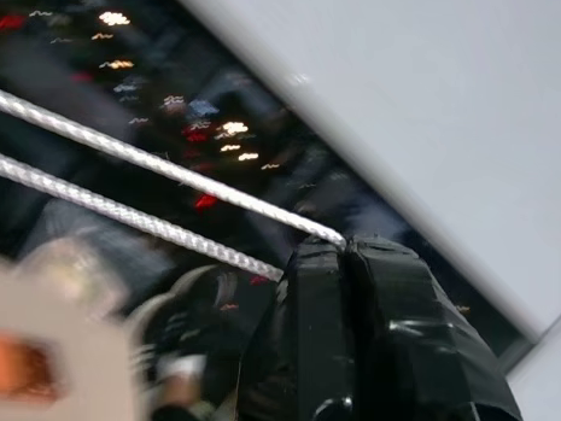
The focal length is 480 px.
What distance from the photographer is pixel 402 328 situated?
0.201 feet

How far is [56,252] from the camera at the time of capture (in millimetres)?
879

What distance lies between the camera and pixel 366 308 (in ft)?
0.223

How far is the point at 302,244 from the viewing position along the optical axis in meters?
0.094

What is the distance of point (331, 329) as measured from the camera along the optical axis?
6.4cm

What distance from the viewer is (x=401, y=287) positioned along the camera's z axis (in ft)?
0.222

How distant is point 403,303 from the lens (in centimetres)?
6.5

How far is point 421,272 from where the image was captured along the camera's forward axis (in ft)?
0.243

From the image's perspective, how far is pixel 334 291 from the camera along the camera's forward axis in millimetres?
71
